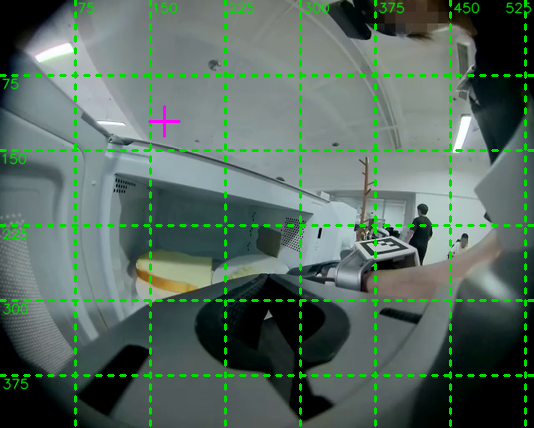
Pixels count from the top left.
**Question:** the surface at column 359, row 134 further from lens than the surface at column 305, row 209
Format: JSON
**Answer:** {"estimate": true}

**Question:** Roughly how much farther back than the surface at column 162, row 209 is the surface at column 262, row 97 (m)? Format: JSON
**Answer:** {"estimate_m": 1.92}

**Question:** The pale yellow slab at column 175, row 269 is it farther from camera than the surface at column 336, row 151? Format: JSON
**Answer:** {"estimate": false}

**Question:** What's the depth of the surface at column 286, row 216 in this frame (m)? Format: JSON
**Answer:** {"estimate_m": 0.29}

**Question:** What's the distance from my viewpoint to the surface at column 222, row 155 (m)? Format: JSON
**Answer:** {"estimate_m": 4.59}

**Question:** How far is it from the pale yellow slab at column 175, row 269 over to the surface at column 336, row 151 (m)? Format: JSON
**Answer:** {"estimate_m": 4.66}

